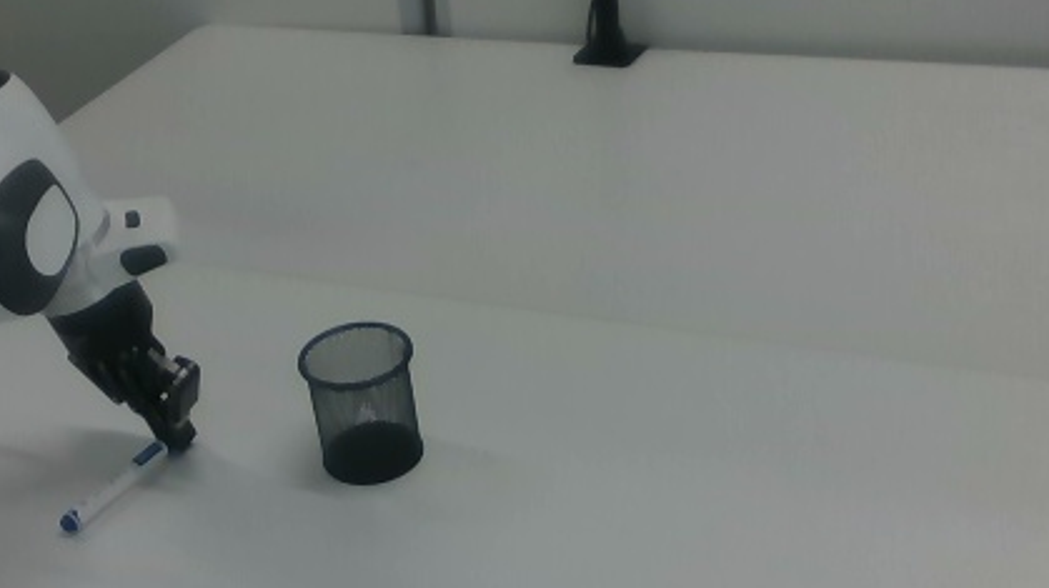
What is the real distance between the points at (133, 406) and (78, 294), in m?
0.158
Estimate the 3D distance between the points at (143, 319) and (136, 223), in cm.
8.2
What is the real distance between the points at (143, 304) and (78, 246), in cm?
9.1
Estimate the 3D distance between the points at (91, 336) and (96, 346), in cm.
1.0
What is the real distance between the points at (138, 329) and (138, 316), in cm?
1.0
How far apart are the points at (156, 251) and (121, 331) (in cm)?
7.7
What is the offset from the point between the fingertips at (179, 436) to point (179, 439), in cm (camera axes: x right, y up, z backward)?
0.3, -0.1, 2.1
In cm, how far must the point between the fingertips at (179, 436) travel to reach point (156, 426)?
2.2
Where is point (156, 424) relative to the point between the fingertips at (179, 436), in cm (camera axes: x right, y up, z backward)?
-1.7, 1.1, 1.0
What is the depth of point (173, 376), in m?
1.174
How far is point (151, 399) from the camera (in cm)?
120.8
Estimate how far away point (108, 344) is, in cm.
115.1
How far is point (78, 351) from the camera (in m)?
1.158
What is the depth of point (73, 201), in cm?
108.5
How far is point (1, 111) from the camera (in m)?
1.020
